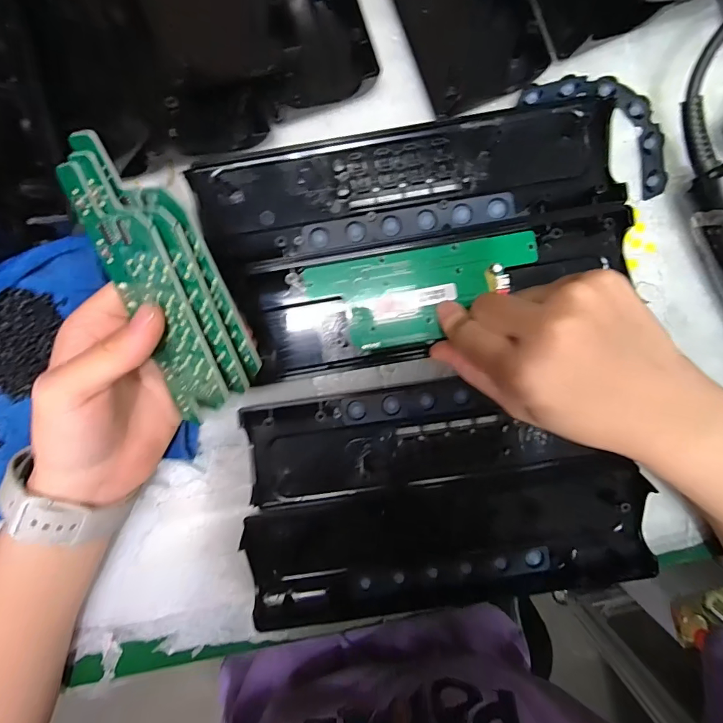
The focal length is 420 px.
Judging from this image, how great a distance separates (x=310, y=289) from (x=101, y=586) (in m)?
0.232

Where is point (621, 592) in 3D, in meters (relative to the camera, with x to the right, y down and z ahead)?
(0.625, 0.555, 1.001)

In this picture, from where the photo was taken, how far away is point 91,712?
103.8 cm

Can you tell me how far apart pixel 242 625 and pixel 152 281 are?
0.745 ft

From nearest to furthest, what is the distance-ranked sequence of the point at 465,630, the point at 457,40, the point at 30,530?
the point at 30,530 → the point at 457,40 → the point at 465,630

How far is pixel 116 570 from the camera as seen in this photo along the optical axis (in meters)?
0.265

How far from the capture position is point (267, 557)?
0.863 ft

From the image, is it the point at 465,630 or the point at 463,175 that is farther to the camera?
the point at 465,630

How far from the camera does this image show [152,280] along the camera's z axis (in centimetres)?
18.4

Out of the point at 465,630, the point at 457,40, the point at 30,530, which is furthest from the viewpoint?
the point at 465,630

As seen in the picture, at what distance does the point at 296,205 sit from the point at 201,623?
0.276 metres

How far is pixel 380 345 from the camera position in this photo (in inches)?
10.06

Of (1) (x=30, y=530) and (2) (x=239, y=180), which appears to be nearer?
(1) (x=30, y=530)

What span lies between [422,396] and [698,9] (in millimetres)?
285

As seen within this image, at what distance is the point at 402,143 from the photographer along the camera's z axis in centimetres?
24.7

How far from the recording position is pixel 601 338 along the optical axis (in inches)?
7.17

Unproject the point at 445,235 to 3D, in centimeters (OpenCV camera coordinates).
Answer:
(5.0, -7.6, 25.0)

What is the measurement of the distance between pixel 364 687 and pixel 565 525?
0.583 feet

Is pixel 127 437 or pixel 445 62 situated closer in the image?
pixel 127 437

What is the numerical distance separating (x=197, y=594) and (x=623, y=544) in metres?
0.276

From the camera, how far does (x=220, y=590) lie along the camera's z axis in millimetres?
268

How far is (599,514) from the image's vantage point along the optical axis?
0.270 m

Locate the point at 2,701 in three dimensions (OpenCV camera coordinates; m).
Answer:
(-0.198, 0.188, 0.230)
